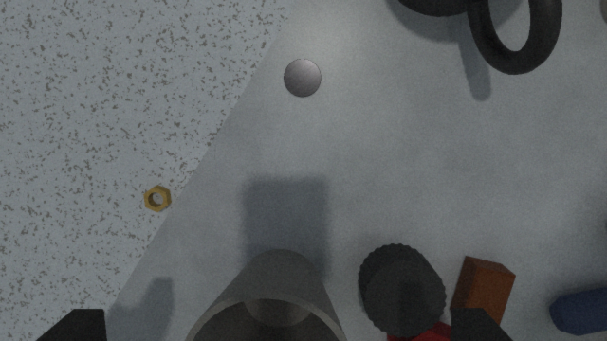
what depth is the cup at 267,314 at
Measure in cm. about 23.6 centimeters
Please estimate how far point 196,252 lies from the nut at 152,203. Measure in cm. about 3.8 centimeters
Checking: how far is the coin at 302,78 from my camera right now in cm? about 21.7 centimeters
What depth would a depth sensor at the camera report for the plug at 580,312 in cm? about 21.6 centimeters
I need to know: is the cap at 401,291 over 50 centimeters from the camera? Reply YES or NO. NO
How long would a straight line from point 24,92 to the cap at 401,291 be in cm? about 23.3 centimeters
